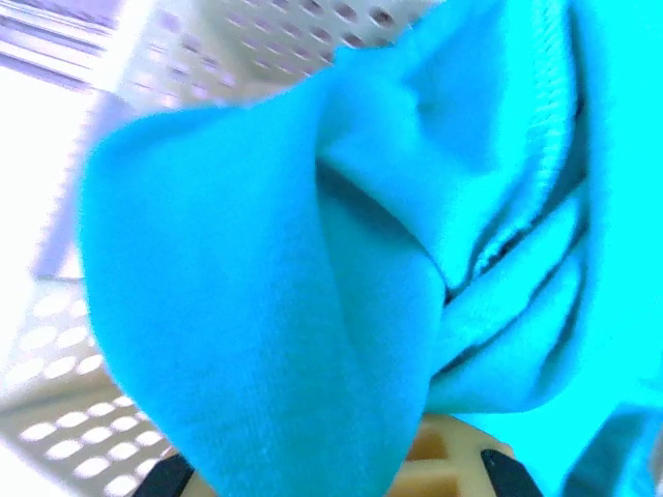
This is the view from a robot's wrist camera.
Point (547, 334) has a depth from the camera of 0.082 metres.
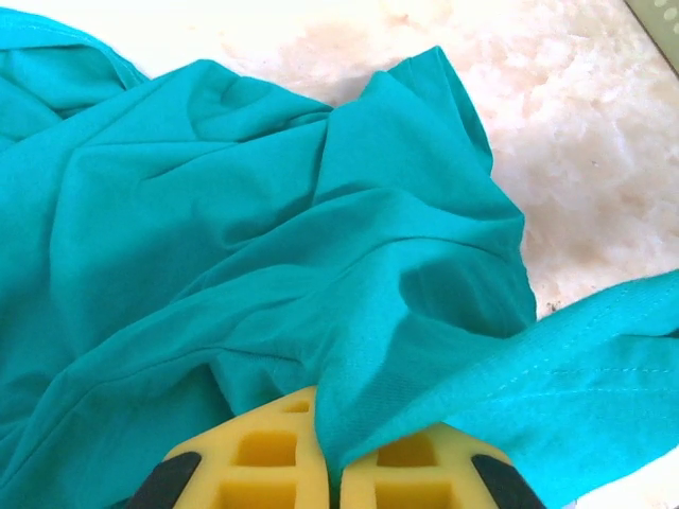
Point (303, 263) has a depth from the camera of 0.174 metres.
